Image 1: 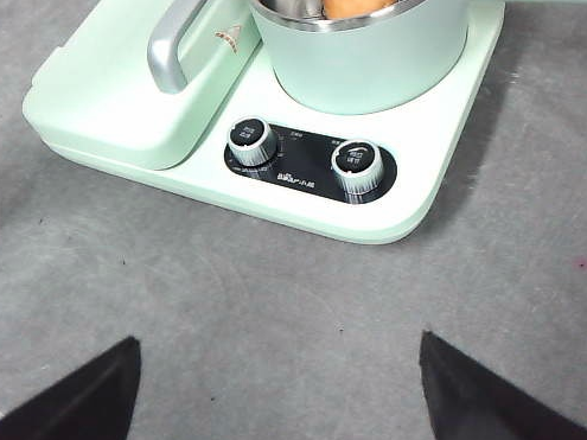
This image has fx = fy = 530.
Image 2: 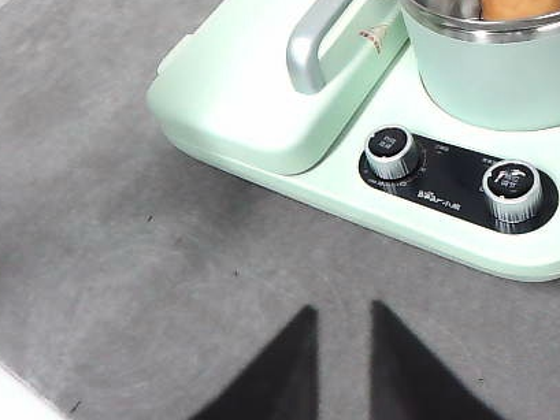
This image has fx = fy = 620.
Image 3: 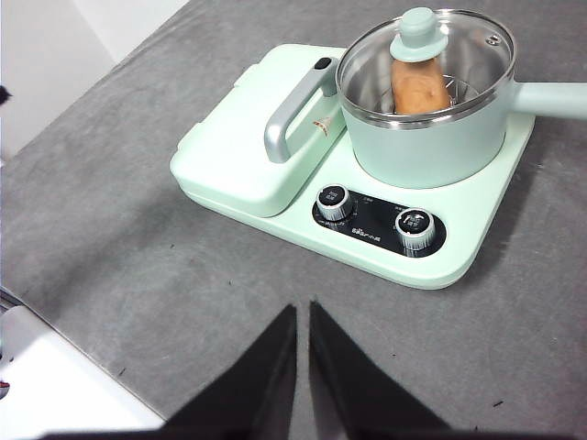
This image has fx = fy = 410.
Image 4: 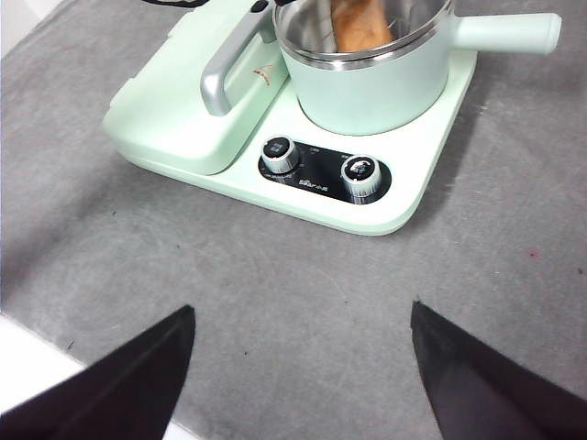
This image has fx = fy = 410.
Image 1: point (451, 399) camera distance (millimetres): 102
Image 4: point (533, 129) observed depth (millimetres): 420
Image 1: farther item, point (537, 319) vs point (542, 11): point (542, 11)
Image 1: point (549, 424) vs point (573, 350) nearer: point (549, 424)
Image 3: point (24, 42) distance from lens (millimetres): 1280
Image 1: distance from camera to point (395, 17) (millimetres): 332
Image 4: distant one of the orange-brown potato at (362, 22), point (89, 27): point (89, 27)
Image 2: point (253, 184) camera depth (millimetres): 528
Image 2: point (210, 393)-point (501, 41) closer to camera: point (501, 41)
